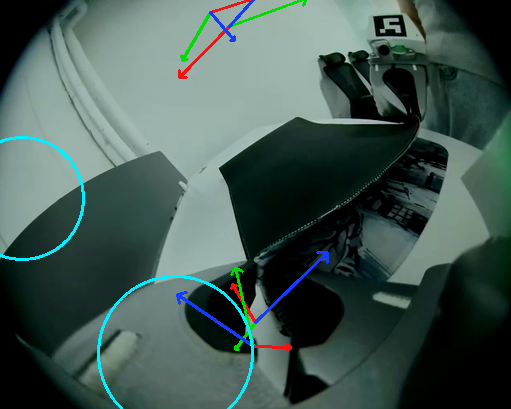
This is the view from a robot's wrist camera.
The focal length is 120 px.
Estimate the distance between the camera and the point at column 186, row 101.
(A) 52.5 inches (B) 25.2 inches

(B) 25.2 inches

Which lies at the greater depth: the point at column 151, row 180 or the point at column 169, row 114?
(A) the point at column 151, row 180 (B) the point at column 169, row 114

(B) the point at column 169, row 114

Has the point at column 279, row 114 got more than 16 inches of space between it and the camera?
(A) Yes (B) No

(A) Yes

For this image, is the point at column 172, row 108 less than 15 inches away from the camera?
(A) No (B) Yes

(A) No

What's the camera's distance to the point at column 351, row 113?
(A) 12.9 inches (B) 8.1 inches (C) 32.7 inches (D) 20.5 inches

(C) 32.7 inches

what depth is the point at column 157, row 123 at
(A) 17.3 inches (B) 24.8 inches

(B) 24.8 inches

